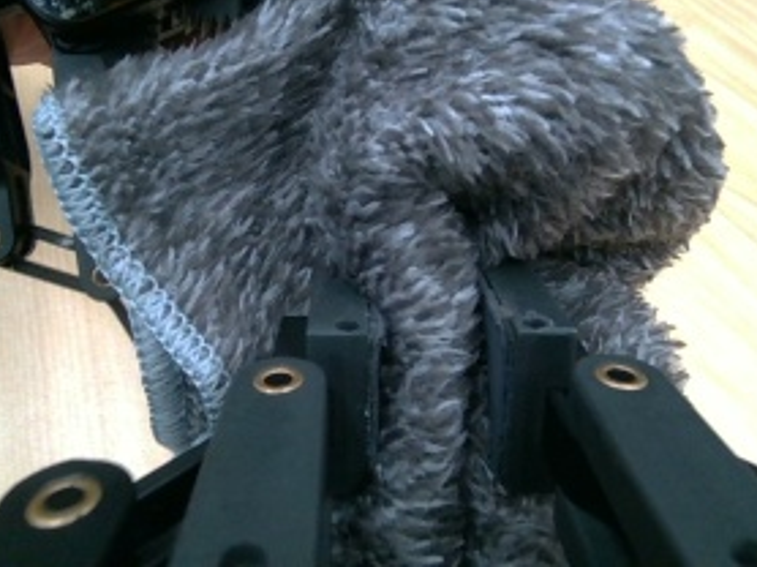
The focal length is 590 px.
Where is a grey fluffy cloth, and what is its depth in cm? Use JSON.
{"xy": [404, 118], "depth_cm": 8.2}
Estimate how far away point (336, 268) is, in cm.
8.9
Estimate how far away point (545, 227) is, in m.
0.088
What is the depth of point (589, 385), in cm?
6.8
